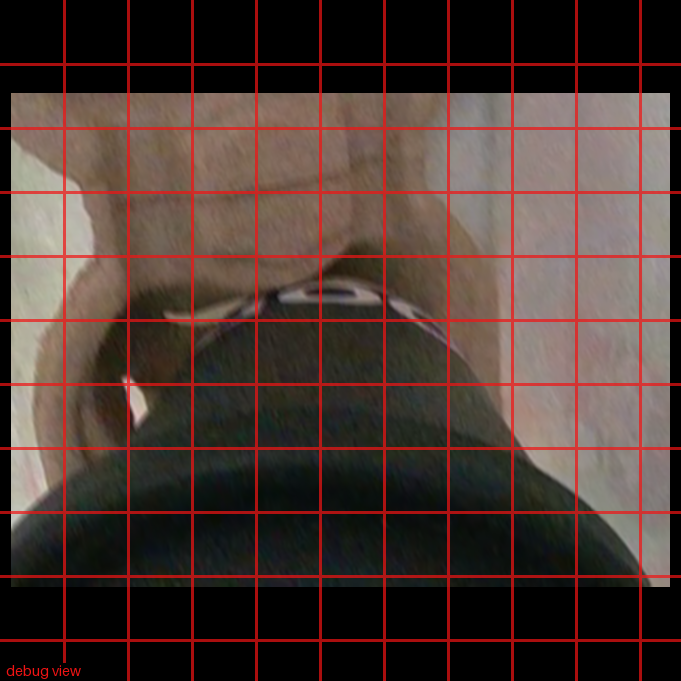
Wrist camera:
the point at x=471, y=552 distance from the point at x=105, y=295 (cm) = 8.5
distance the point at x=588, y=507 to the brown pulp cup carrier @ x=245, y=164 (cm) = 8.3
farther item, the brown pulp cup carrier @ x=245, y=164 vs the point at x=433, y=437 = brown pulp cup carrier @ x=245, y=164
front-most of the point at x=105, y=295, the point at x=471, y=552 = point at x=471, y=552
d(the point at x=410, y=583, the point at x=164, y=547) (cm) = 2.3
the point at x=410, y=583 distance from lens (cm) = 7.1
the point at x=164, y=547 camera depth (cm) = 7.6
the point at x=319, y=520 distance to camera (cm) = 7.5
